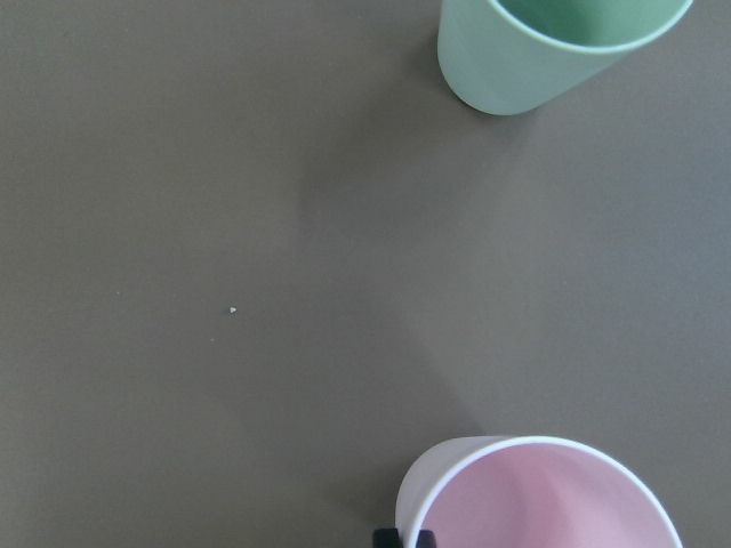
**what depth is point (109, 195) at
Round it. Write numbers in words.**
Twenty-two centimetres

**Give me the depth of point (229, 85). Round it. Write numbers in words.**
Twenty-three centimetres

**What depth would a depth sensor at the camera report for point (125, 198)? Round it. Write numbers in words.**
Twenty-three centimetres

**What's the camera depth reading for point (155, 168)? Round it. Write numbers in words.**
Twenty-three centimetres

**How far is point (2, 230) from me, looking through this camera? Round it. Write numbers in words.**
Twenty-two centimetres

